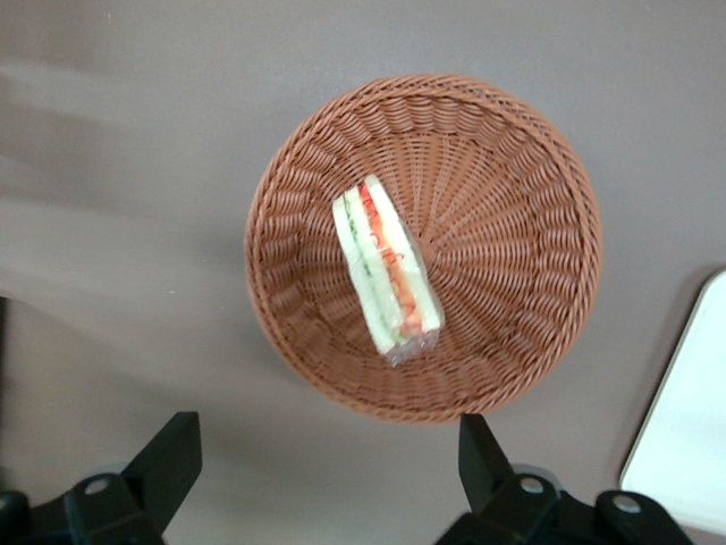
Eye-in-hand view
[request] The spot at column 499, row 239 and the spot at column 226, row 511: how much farther off is the second one? Answer in centimeters. Roughly is fine.
[reply] Roughly 10 centimeters
[request] Find the depth of the spot at column 406, row 471. Answer in centimeters. Roughly is fine.
[reply] Roughly 47 centimeters
[request] Along the viewing direction, how far away is the spot at column 209, row 295? Answer in centimeters. Roughly is fine.
[reply] Roughly 44 centimeters
